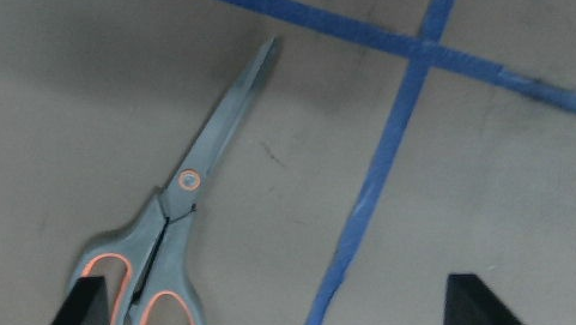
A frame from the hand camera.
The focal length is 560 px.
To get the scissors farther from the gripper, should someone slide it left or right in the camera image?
left
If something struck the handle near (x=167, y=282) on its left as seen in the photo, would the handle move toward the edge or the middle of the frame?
the middle
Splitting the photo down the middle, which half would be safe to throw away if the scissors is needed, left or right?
right
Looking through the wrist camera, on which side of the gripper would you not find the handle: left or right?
right
